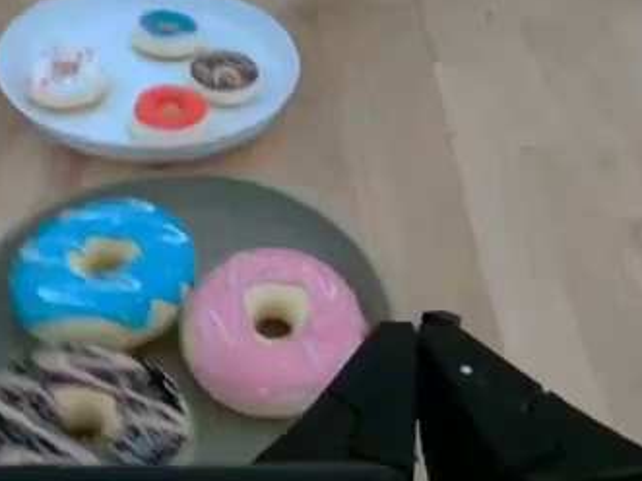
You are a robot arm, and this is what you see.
Along the camera's left-right direction, which way would the pink donut at pixel x=274, y=324 have to move to get farther from the bright blue donut at pixel x=109, y=309: left or right? Right
If a divider is placed between the bright blue donut at pixel x=109, y=309 and the pink donut at pixel x=274, y=324, on which side of it in the image does the pink donut at pixel x=274, y=324 end up, left or right? Right
